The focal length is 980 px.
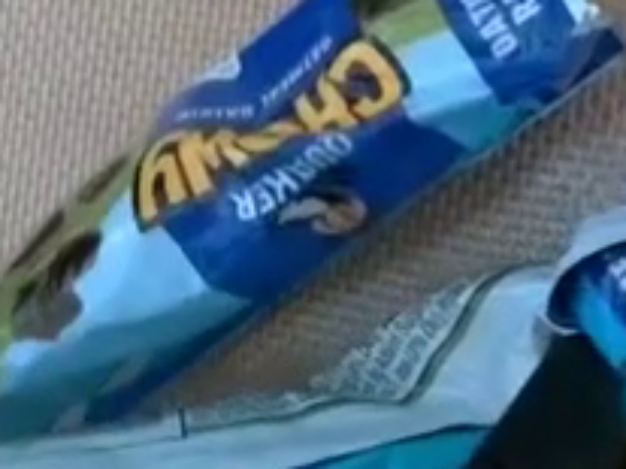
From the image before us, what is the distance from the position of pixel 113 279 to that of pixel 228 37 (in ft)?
0.151

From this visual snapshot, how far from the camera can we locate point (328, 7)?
11.4cm

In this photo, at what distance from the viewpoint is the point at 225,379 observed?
147mm

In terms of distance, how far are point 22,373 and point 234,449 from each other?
2.6 centimetres

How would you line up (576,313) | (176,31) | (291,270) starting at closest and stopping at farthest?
1. (576,313)
2. (291,270)
3. (176,31)

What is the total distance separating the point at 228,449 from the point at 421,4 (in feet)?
0.167

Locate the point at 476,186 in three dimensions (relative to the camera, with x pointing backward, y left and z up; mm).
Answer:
(-129, -22, 6)

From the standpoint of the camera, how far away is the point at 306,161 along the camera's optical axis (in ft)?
0.359

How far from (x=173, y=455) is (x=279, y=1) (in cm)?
6.6

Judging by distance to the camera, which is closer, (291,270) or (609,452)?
(609,452)

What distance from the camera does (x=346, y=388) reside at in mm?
119

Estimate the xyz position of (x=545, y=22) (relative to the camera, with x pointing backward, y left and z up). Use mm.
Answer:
(-101, -25, 22)

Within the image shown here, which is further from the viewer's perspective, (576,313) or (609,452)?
(576,313)

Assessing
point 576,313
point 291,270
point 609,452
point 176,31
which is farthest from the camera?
point 176,31

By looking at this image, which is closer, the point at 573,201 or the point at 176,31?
the point at 573,201

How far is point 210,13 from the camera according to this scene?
14.6 centimetres

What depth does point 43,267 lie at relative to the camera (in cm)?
12.1

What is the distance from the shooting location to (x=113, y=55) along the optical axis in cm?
15.3

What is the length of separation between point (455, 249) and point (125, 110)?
0.055 meters

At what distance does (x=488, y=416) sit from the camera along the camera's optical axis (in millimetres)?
99

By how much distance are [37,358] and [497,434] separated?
0.057m

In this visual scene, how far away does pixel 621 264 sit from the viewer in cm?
9.2

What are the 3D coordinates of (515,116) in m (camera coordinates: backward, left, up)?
(-0.106, -0.022, 0.013)
